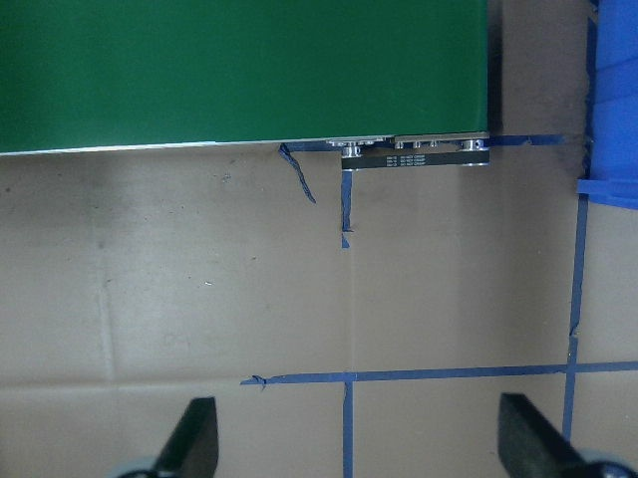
How distant is the blue bin at (612, 183) from the gripper fingertips in cm?
~36.4 cm
